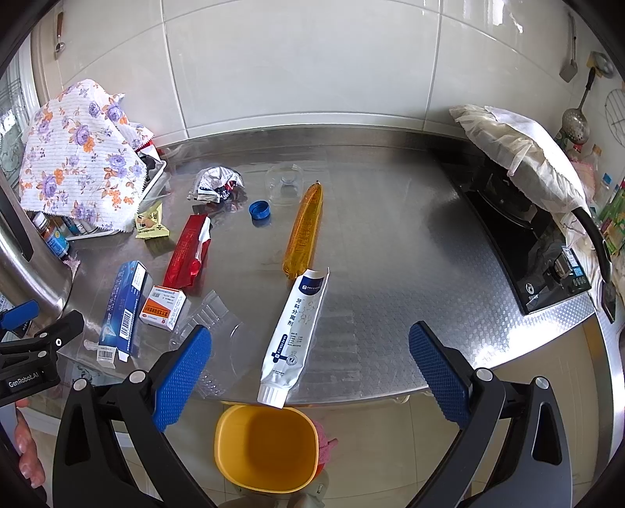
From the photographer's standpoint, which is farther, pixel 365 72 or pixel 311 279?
pixel 365 72

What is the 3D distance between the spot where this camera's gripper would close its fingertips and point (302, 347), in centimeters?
11.9

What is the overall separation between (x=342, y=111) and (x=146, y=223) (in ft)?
1.532

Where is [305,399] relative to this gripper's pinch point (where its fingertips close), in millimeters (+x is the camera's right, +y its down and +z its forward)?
(-7, 106, 81)

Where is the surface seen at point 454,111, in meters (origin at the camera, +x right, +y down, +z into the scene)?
(0.290, -0.297, 0.360)

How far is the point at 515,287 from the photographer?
0.276m

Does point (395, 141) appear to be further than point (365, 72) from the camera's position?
Yes

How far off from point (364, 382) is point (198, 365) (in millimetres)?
186

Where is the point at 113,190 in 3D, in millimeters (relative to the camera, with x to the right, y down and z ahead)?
(-392, -132, 341)

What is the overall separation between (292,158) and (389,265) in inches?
12.80

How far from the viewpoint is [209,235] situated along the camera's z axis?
0.346 m

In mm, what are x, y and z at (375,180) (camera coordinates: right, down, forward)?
(121, -146, 435)

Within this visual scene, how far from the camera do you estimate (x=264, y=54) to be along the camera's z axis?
1.185ft

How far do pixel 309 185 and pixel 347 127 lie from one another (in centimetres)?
20.8

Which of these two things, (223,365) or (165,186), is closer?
(223,365)

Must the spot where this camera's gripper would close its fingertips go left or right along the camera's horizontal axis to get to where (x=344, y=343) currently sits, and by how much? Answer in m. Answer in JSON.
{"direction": "right", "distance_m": 0.034}

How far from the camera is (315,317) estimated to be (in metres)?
0.259

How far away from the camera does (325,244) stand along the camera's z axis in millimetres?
336

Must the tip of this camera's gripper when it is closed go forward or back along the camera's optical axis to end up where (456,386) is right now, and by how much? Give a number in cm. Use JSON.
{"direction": "back", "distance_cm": 6.8}

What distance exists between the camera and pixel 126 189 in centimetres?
36.6

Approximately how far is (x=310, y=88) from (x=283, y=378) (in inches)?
21.03

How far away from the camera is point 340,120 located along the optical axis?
49.7cm

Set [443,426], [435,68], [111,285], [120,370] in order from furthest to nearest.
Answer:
[443,426] → [435,68] → [111,285] → [120,370]

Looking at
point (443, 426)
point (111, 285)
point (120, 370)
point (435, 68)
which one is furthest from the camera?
point (443, 426)

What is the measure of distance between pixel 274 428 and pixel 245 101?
2.767ft

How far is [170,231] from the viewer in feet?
1.185

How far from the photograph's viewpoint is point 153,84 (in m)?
0.360
